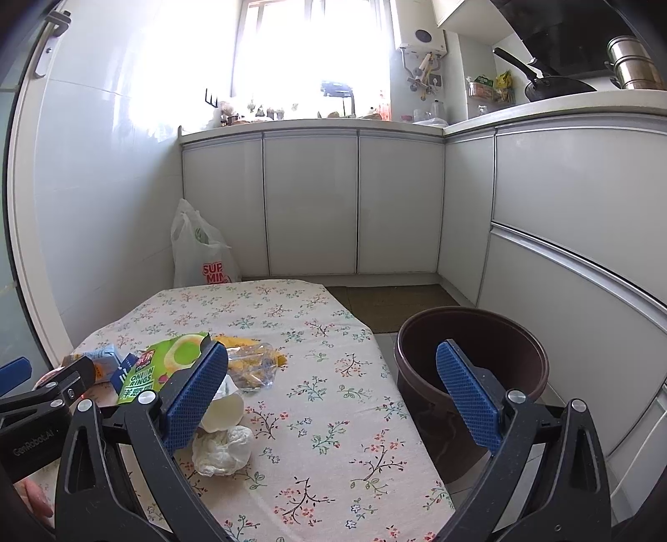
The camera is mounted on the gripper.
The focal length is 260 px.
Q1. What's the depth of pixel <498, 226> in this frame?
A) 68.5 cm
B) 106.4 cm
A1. A

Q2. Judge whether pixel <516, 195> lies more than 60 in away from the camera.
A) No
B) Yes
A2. A

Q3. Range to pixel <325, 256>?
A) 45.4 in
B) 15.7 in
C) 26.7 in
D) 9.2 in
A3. A

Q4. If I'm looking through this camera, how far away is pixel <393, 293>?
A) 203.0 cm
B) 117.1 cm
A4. B

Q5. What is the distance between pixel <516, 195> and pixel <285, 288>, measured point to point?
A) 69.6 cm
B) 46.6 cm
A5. A

